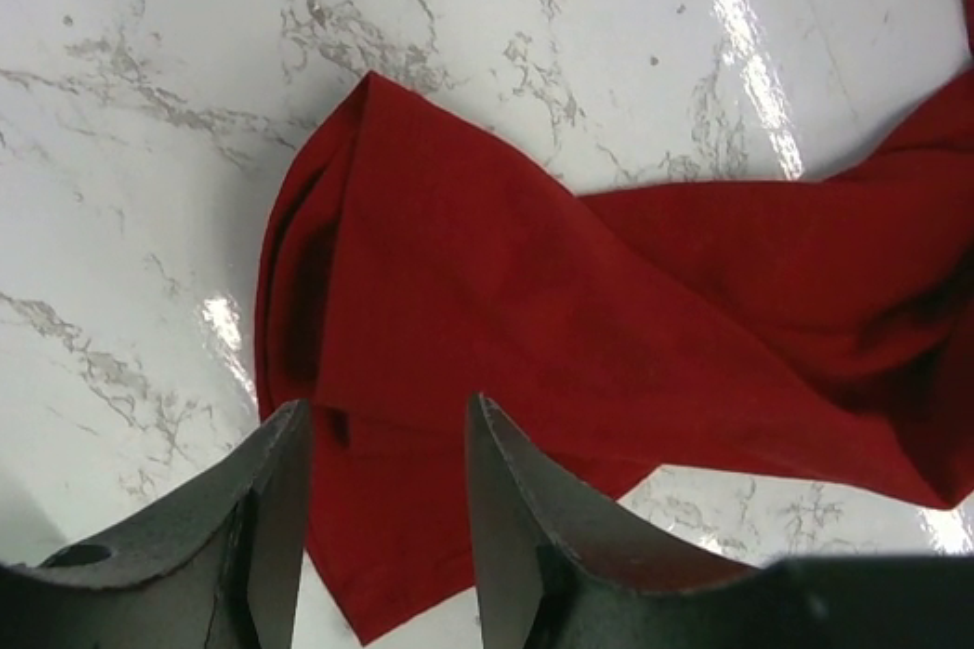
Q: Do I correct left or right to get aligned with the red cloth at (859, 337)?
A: Right for the red cloth at (859, 337).
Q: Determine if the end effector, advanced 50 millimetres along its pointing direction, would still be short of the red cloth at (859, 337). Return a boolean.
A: True
